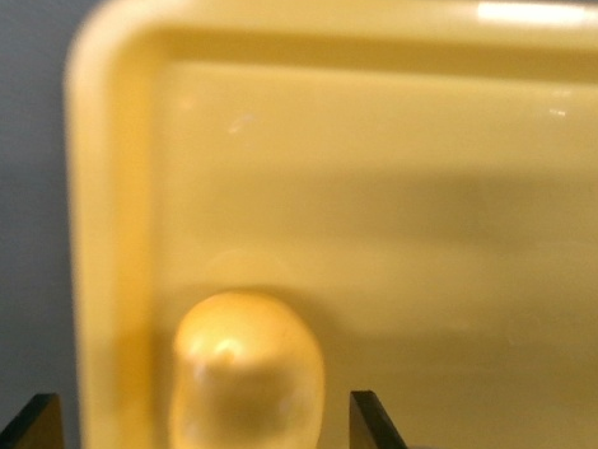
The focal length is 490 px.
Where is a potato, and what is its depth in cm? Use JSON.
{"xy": [247, 400], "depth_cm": 18.5}
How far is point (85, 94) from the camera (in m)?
0.178
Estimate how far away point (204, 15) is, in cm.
17.5
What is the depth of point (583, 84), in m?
0.196
